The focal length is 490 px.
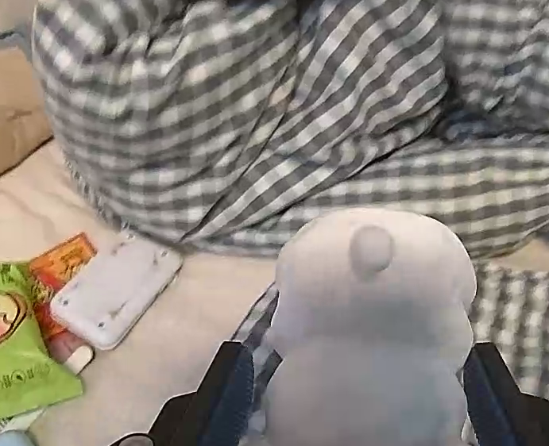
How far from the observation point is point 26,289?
1.138 ft

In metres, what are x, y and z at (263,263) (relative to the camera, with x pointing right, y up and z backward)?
(-0.009, -0.033, -0.392)

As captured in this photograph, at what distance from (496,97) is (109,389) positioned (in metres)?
0.356

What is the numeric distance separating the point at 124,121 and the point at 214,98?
0.057 m

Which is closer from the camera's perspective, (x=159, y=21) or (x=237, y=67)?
(x=159, y=21)

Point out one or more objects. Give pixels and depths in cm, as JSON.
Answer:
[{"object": "pale grey plush toy", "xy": [366, 367], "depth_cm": 9.2}, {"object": "rumpled checked duvet", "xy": [495, 43], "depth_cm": 31.4}]

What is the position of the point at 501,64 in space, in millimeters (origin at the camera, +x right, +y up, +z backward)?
(165, 120, -324)

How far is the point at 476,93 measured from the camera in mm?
348

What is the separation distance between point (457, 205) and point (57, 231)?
37.2 centimetres

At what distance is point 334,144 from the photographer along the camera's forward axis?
343 millimetres

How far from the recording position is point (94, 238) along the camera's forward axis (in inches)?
17.48

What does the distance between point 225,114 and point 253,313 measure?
0.134 meters

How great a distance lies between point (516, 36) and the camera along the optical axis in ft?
1.012

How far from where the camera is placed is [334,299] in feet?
0.321

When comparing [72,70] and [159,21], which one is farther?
[159,21]

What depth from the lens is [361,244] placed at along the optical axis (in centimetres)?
9.6

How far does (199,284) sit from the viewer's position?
387 mm

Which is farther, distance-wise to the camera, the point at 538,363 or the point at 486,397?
the point at 538,363
